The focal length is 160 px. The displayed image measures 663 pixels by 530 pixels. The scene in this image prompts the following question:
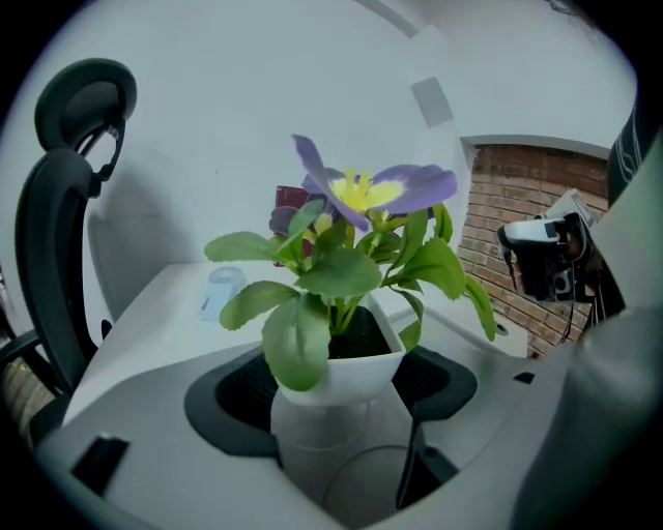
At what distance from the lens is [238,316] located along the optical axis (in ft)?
0.283

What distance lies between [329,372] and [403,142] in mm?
796

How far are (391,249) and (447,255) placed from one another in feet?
0.119

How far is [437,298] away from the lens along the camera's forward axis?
1.196 feet

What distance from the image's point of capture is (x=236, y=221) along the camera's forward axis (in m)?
0.384

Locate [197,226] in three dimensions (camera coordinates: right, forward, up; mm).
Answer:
(-364, 337, 100)

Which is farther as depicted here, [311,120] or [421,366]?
[311,120]

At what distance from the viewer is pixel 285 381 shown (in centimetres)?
6.6

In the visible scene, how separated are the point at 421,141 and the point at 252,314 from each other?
2.966 feet

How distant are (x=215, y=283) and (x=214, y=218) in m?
0.228

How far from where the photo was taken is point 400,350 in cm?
7.6

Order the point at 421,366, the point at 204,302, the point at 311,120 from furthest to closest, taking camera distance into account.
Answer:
the point at 311,120 > the point at 204,302 > the point at 421,366

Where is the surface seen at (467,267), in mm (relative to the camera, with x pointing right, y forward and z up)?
(692, 659, -21)

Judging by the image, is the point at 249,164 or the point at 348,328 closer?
the point at 348,328

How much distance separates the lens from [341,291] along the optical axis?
0.072 meters

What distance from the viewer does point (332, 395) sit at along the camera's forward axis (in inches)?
3.18

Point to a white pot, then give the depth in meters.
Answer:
[347, 374], 0.073 meters

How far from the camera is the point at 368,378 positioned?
0.076 m
